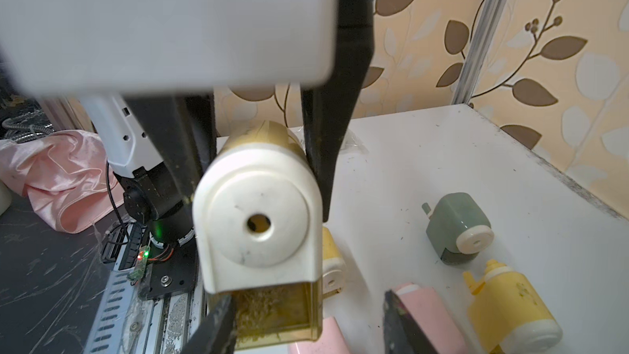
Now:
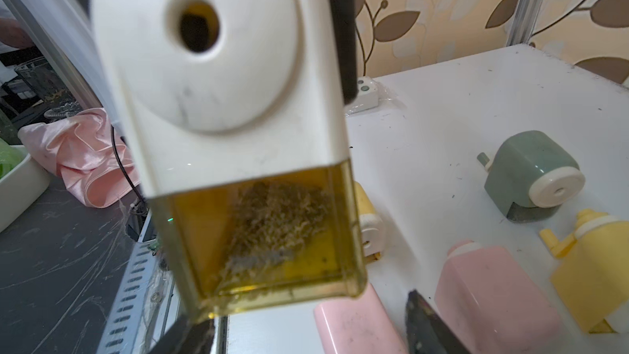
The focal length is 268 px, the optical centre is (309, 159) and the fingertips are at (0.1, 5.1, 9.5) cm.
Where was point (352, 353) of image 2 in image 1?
out of view
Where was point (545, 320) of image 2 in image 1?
[458, 346]
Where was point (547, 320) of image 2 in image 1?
[459, 346]
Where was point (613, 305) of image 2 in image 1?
[503, 334]
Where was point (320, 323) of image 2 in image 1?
out of view
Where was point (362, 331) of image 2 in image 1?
out of view
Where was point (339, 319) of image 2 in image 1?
[308, 348]
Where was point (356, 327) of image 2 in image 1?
out of view
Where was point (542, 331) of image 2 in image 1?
out of view
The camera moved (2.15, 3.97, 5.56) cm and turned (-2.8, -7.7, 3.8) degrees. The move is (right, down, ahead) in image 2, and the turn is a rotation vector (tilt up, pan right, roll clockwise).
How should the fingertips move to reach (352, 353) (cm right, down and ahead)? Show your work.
Same point in image 1: out of view, so can't triangulate
Depth ≈ 18.0 cm
Right of the camera ≈ 2.9 cm
Down from the camera ≈ 12.2 cm
From the fingertips = (right, down, depth) - fingertips = (2.9, 12.2, 18.0) - (0.1, 5.1, 9.5) = (2.8, 7.1, 8.5) cm
If I closed now, would that point be between the fingertips? no
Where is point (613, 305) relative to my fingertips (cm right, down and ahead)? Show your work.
Same point in image 1: (503, 334)
Lens distortion: small
With the camera's turn undone = (503, 334) rotated by (2.8, 7.7, -3.8) degrees = (569, 320)
Disparity in x = 569 - 613 = -44 px
Pixels from centre = 569 - 309 = 260 px
Depth = (focal length · move right - pixels from centre · move ahead) / disparity = (268 · 2.15 - 260 · 5.56) / (-44) = (576.2 - 1445.6) / (-44) = -869.4 / (-44) = 19.8 cm
Right of the camera ≈ 22.6 cm
Down from the camera ≈ 10.1 cm
From the fingertips = (right, down, depth) - fingertips = (22.6, 10.1, 19.8) - (0.1, 5.1, 9.5) = (22.5, 5.0, 10.3) cm
If I closed now, would that point be between the fingertips? no
